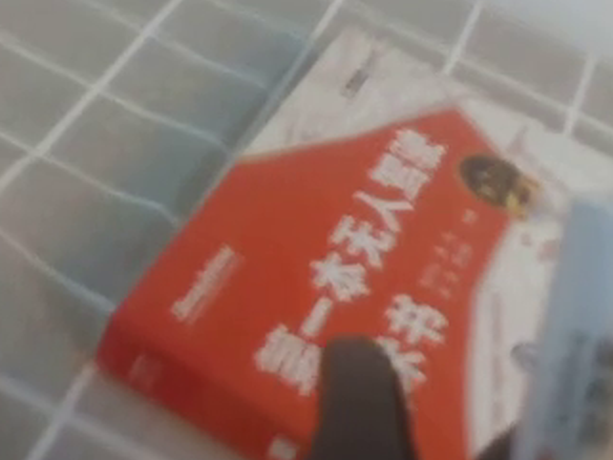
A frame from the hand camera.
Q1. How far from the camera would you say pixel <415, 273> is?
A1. 31.4 cm

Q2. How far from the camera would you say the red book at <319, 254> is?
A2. 30.5 cm

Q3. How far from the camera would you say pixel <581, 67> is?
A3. 47.4 cm

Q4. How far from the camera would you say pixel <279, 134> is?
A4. 33.9 cm

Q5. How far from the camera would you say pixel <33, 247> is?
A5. 29.0 cm

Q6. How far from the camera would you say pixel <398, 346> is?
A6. 29.2 cm

